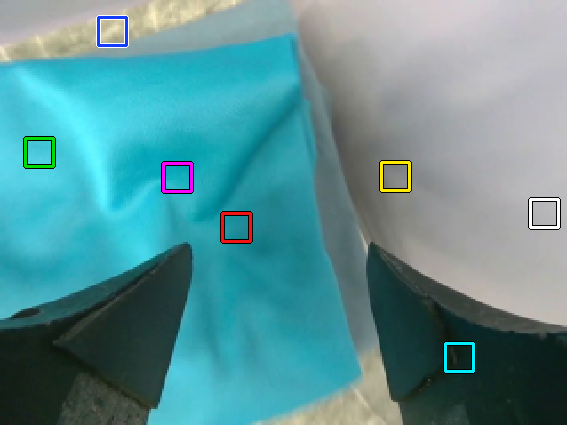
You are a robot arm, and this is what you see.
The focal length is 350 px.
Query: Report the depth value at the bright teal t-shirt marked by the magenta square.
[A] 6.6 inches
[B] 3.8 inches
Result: A
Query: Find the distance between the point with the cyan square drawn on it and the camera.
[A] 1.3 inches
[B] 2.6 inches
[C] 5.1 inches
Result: B
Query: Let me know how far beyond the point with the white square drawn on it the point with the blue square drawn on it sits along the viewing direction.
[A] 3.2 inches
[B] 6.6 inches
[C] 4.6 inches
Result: A
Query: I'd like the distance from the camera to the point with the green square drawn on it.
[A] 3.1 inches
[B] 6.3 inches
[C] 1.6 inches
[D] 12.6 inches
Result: B
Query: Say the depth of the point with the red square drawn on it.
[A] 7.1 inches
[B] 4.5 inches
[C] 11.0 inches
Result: A
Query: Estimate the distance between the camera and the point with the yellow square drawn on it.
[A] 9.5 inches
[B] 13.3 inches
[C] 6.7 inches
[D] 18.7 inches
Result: A
